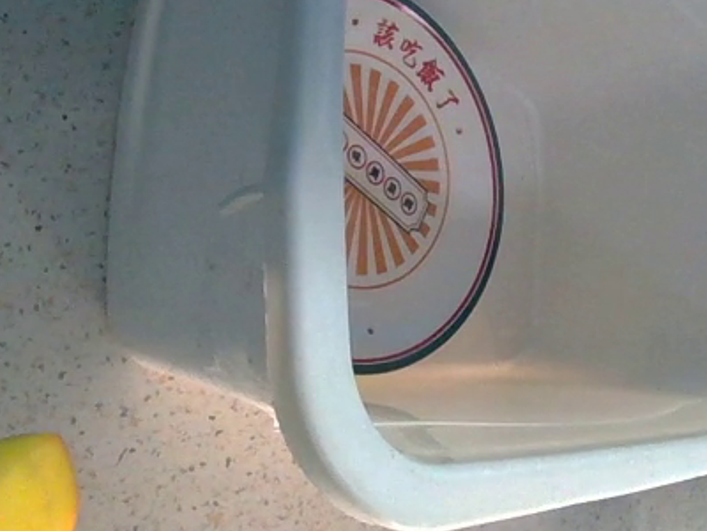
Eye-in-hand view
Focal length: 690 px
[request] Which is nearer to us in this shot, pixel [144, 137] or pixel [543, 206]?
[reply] Pixel [144, 137] is nearer the lens.
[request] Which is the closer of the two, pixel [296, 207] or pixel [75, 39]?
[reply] I'd say pixel [296, 207].
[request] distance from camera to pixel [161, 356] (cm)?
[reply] 24.5 cm.
